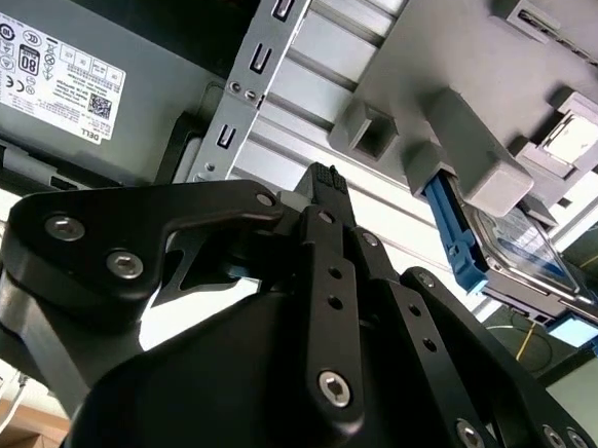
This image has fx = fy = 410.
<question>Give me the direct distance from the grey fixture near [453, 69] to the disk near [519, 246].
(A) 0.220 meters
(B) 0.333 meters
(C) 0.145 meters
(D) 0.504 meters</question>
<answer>(C)</answer>
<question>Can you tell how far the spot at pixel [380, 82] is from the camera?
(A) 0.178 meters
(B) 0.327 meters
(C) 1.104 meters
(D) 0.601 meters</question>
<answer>(B)</answer>
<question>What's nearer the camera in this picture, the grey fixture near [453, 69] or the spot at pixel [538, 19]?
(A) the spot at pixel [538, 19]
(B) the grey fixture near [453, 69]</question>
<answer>(A)</answer>
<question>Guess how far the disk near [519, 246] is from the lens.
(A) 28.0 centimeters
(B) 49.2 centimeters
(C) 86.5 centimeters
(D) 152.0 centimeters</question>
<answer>(A)</answer>
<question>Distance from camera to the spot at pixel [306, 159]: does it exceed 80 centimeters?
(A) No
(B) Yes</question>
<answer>(A)</answer>
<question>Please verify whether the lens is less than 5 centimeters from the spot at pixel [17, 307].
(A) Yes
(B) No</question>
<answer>(B)</answer>
